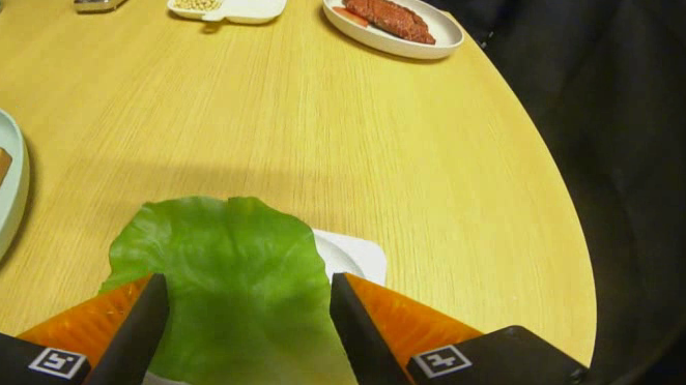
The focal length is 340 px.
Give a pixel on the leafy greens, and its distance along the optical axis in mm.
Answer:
[237,308], 142 mm

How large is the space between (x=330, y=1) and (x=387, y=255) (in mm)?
408

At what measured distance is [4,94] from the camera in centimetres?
21.5

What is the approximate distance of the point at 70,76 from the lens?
0.255 metres

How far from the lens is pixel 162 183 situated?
0.216 m

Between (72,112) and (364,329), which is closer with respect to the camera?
(364,329)

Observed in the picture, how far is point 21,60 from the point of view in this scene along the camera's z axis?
249 millimetres

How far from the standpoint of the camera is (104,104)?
24.5 cm

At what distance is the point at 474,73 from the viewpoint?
0.401 m

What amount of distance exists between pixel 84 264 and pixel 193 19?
14.93 inches

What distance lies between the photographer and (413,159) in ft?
0.929

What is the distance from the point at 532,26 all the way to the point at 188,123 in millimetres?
786

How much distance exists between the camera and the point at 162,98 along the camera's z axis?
0.264 metres

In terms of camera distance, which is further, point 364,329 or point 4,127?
point 4,127

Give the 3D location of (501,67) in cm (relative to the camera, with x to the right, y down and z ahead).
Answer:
(42.2, -33.1, 74.5)

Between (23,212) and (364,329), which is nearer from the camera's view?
(364,329)

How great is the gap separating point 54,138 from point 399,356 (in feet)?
1.001

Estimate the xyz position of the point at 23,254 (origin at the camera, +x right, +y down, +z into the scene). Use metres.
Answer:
(-0.207, 0.061, 0.151)
